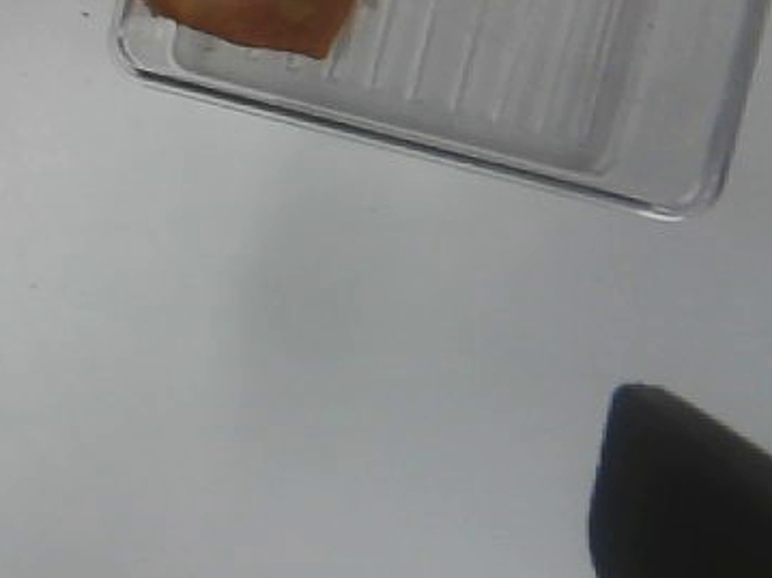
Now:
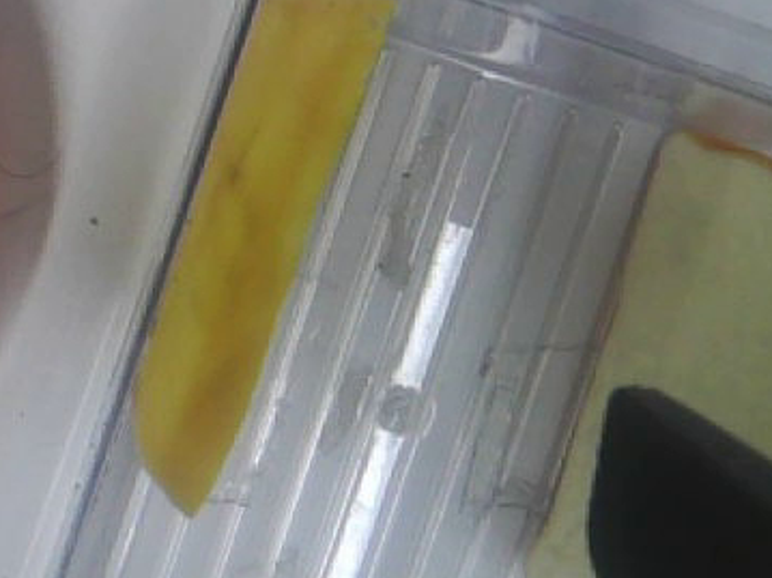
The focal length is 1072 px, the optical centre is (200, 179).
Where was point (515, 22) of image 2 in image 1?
out of view
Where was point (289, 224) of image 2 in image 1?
out of view
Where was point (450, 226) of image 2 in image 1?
out of view
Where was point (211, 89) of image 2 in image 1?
out of view
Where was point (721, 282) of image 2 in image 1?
out of view
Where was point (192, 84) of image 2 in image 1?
out of view
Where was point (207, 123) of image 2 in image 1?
out of view
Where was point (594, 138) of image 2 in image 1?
out of view
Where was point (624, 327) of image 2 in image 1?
out of view
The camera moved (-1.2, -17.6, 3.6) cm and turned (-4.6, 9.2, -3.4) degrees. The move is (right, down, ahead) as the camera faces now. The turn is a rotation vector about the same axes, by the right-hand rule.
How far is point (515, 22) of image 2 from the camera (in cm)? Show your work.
Match in image 1: out of view, so can't triangulate
Depth ≈ 23.5 cm
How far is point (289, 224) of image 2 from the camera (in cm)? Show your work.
Match in image 1: out of view, so can't triangulate
Depth ≈ 15.3 cm
